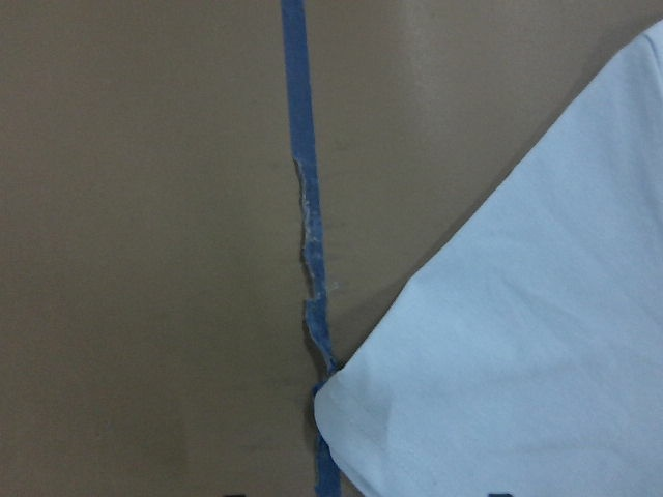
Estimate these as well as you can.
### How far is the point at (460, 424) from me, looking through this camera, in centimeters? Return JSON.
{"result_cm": 19}

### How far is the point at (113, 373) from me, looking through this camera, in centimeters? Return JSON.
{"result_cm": 17}

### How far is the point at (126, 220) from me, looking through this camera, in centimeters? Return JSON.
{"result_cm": 18}

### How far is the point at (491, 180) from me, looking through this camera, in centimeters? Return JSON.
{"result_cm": 21}

